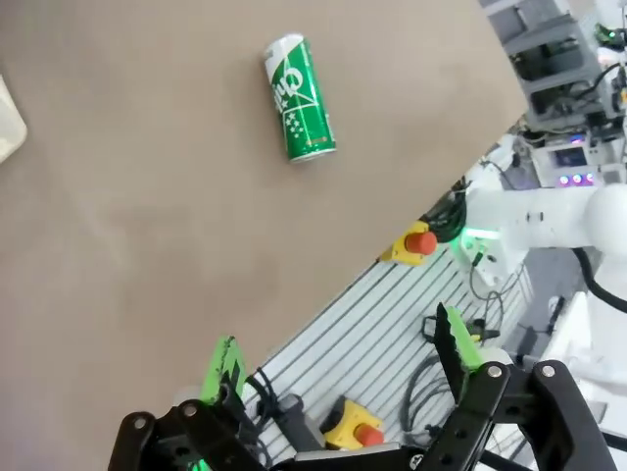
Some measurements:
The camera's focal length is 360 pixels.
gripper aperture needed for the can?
49 millimetres
